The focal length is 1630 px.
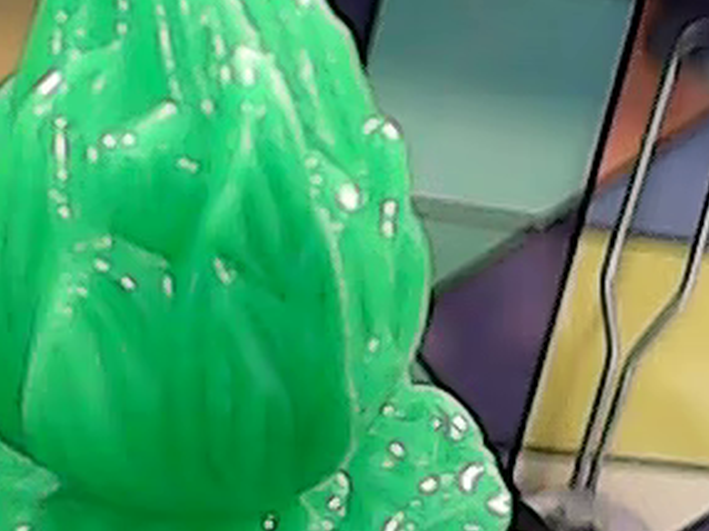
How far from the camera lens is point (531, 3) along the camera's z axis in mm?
316

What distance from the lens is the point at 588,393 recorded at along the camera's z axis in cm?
35.4

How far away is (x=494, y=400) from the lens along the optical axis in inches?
13.77

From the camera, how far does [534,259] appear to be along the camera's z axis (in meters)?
0.338

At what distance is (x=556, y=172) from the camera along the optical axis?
331 millimetres

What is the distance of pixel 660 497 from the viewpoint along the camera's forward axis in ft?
1.207

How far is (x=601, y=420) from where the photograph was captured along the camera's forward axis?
356mm

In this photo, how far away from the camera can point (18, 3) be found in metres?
0.297

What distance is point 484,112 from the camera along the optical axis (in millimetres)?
323
